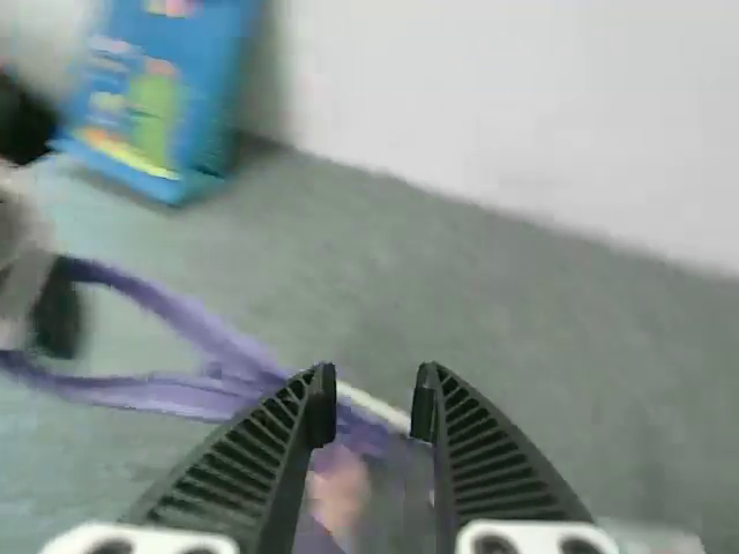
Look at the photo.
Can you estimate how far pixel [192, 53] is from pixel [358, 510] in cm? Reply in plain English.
Approximately 44.1 cm.
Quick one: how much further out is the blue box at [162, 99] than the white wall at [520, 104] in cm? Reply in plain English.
Estimated 8.4 cm.
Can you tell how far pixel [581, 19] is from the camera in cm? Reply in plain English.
Maybe 37.6 cm.
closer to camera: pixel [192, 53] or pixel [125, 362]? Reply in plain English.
Pixel [125, 362], it seems.
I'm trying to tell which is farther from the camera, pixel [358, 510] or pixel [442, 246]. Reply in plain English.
The farther one is pixel [442, 246].
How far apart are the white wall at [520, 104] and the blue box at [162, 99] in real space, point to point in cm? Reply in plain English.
Approximately 34.8 cm.
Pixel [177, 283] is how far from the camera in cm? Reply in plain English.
Looks like 44.1 cm.
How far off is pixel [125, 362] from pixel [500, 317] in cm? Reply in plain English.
Approximately 28.2 cm.
